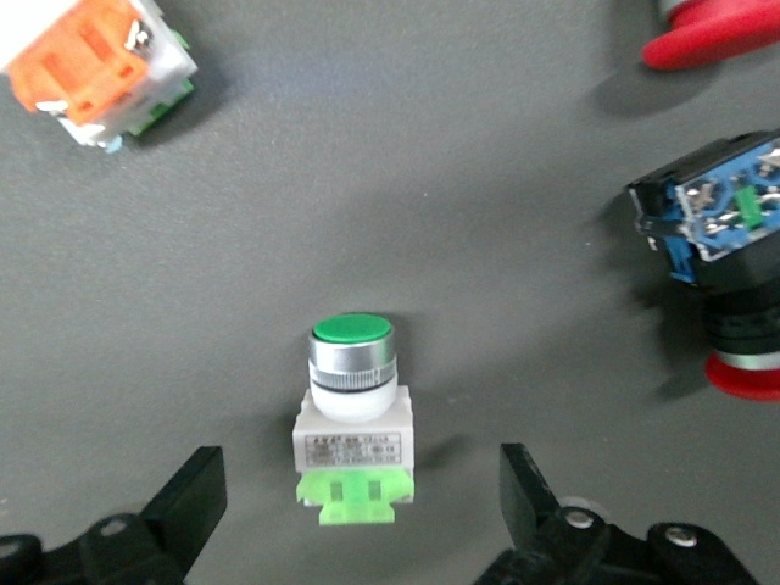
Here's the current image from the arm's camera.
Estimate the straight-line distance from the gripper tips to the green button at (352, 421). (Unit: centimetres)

3.1

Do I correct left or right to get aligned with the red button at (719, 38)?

right

